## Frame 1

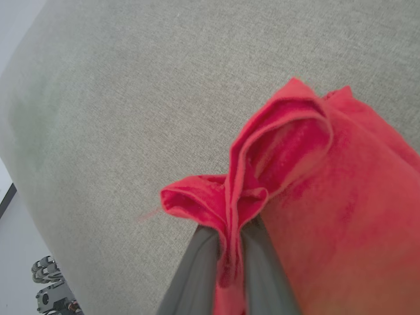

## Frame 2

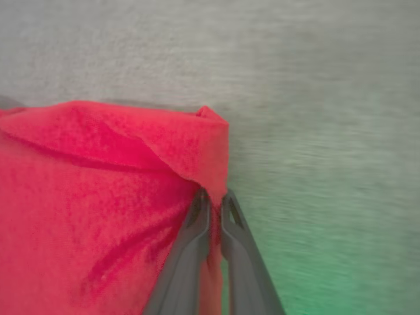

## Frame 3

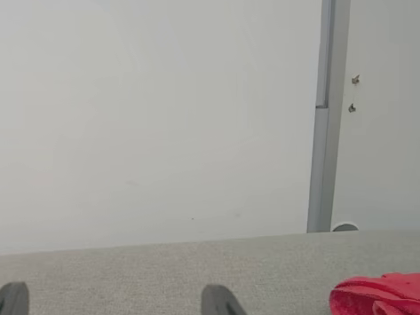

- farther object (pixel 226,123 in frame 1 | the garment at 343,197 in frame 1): Pixel 226,123 in frame 1
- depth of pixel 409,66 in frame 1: 0.121 m
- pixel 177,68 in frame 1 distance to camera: 0.194 m
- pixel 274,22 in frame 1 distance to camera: 0.167 m
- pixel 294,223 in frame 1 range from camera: 0.115 m
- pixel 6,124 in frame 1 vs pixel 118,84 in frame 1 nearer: Pixel 118,84 in frame 1
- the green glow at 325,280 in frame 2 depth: 0.100 m
